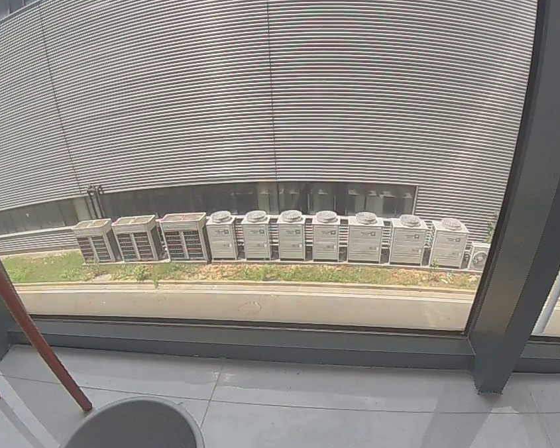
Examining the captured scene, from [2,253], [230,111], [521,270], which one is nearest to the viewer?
[521,270]

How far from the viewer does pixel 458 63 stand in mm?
596

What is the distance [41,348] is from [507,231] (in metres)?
1.005

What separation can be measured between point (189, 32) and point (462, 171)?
0.588 metres

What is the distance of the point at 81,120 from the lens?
75.5cm

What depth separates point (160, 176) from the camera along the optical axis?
2.559ft

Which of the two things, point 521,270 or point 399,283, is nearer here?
point 521,270

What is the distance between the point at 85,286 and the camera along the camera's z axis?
3.091 feet

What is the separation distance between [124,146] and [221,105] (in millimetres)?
239

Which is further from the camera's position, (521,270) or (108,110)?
(108,110)

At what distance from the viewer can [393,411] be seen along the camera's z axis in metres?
0.647

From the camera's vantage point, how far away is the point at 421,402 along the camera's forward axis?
662 millimetres

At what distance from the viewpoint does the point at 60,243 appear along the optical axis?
89.8 centimetres

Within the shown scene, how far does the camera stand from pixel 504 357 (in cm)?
61.4

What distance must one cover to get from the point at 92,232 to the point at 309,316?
1.992ft

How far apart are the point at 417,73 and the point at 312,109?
20.5cm

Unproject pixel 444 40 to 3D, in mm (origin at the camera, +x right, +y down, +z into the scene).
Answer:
(281, -349, 587)

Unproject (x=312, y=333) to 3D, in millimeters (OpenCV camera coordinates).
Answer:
(80, 271, 836)

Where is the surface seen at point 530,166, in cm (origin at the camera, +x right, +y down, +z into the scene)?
(45.8, -13.8, 57.2)

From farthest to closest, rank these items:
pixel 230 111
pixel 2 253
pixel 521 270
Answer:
pixel 2 253 → pixel 230 111 → pixel 521 270

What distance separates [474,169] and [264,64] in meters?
0.451

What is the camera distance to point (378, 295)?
2.647 ft

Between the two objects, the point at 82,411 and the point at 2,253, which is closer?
the point at 82,411
